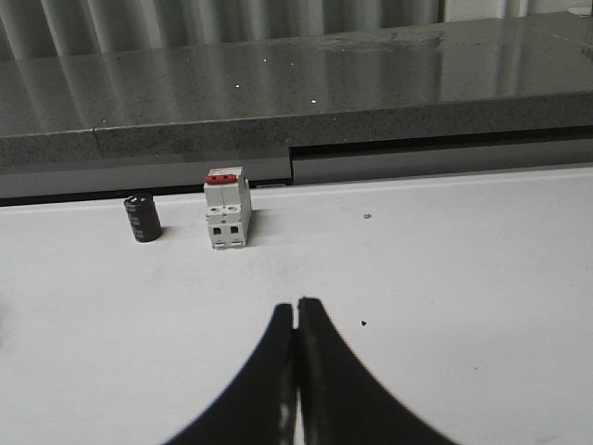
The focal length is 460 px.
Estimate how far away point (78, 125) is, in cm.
56.1
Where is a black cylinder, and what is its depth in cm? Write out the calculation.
Location: (141, 209)
Opposite edges: (136, 195), (150, 240)
Size in the image = sqrt((150 - 136)^2 + (240 - 195)^2) = 47 px
Actual size: about 5.1 cm
Depth = focal length * actual size / size in the image = 460 * 5.1 / 47 = 49.9 cm
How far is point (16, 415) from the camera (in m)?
0.313
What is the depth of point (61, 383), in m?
0.335
